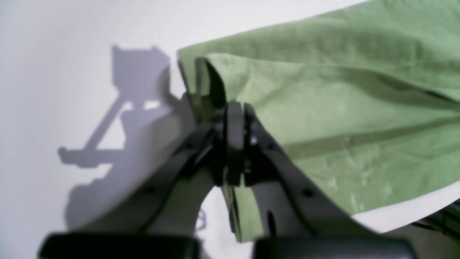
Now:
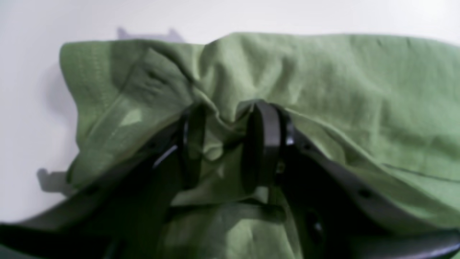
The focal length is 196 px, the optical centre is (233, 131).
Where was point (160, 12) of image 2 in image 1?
out of view
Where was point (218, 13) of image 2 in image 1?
out of view
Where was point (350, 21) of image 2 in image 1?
out of view
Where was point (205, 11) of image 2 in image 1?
out of view
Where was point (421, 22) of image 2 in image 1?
out of view
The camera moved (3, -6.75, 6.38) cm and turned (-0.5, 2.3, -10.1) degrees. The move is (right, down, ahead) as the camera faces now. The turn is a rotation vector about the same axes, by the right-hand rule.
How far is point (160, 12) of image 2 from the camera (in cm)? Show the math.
Same point in image 1: out of view, so can't triangulate
Depth ≈ 10.4 cm
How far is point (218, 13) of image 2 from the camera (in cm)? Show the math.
Same point in image 1: out of view, so can't triangulate
Depth ≈ 10.6 cm
